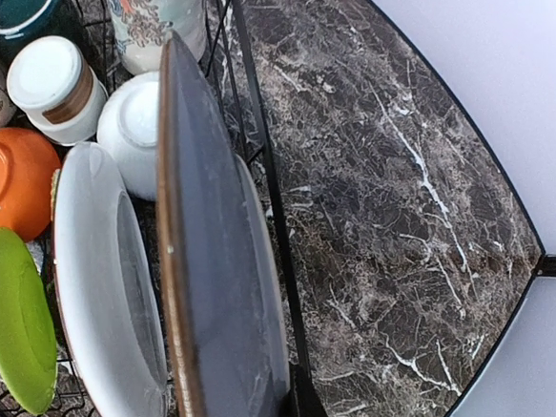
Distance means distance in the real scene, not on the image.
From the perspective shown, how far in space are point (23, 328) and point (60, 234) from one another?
0.383 feet

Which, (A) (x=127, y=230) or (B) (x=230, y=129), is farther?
(B) (x=230, y=129)

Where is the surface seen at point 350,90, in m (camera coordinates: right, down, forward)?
(0.089, -0.144, 0.375)

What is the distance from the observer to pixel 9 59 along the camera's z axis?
19.5 cm

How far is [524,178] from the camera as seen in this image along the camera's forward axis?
0.439 m

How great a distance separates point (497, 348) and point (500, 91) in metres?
0.414

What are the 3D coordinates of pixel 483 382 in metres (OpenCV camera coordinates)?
(0.355, 0.294, 0.431)

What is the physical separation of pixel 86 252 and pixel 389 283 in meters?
0.327

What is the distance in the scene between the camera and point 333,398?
326 mm

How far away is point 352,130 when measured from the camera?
0.368 meters

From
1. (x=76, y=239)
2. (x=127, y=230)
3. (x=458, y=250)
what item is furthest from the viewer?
(x=458, y=250)

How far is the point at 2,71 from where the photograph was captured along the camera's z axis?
201 millimetres

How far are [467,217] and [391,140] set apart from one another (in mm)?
158

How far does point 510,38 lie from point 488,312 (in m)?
0.383

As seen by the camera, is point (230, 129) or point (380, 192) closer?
point (230, 129)

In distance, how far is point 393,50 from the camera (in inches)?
15.92

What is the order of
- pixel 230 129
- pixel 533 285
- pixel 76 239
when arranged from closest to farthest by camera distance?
pixel 76 239, pixel 230 129, pixel 533 285

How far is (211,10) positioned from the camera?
341mm

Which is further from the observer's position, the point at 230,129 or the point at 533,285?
the point at 533,285

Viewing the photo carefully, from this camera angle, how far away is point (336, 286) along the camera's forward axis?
0.341 m

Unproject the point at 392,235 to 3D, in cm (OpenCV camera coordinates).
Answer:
(13.4, 3.1, 36.7)

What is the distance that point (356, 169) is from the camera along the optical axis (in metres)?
0.363

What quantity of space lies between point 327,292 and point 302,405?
10.87 inches
